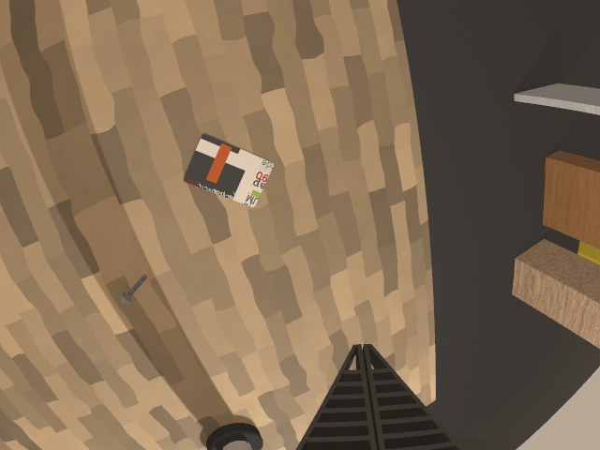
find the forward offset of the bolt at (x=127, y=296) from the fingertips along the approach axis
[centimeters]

Along the gripper's pointing direction, the bolt at (x=127, y=296) lies ahead of the fingertips by 17.0 centimeters.

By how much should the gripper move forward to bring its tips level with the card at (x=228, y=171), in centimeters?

The card at (x=228, y=171) lies ahead of the gripper tips, along the gripper axis, by 26.5 centimeters.

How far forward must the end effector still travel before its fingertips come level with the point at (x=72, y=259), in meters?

The axial distance from the jaws to the point at (x=72, y=259) is 0.174 meters.

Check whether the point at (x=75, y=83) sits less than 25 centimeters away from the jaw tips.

No.

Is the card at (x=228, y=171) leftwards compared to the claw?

Yes.

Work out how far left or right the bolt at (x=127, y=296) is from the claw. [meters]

The side-to-side move that centers the gripper on the bolt at (x=127, y=296) is 0.224 meters to the left.

